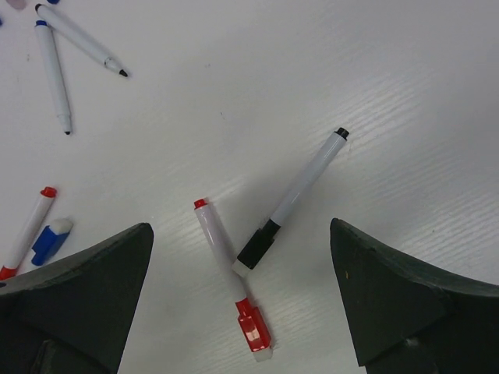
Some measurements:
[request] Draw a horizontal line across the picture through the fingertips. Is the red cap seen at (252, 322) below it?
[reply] yes
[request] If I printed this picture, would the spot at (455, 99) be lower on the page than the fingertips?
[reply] no
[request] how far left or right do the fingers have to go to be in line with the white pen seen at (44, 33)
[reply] left by 5.8 inches
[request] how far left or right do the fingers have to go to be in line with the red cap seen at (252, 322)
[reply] right by 0.2 inches
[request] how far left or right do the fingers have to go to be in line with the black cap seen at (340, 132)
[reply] right by 2.3 inches
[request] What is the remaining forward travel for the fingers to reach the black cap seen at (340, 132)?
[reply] roughly 2.5 inches
